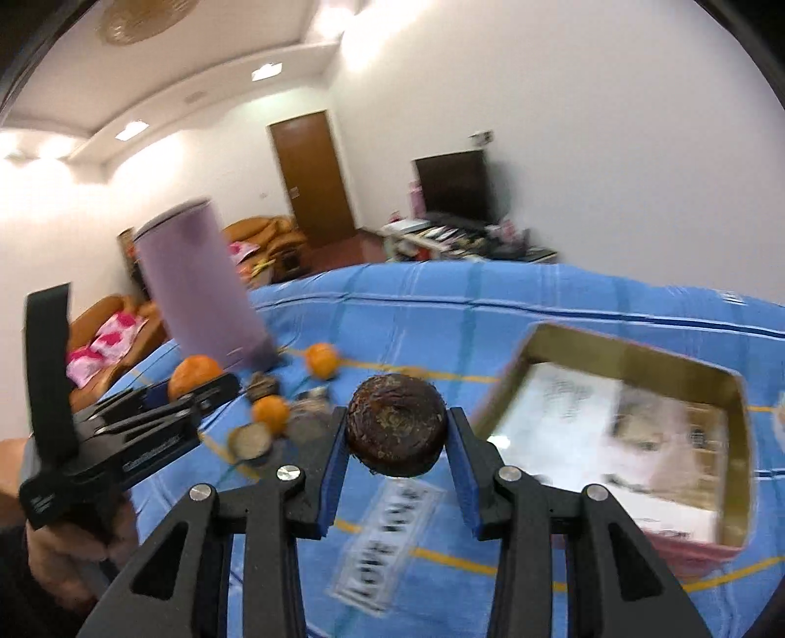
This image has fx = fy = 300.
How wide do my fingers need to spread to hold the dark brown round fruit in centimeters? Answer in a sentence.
The real-world width of the dark brown round fruit is close to 3.6 cm.
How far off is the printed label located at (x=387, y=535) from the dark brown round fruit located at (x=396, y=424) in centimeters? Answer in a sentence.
The dark brown round fruit and the printed label are 10.6 cm apart.
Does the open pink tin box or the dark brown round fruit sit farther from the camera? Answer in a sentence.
In this photo, of the open pink tin box and the dark brown round fruit, the more distant one is the open pink tin box.
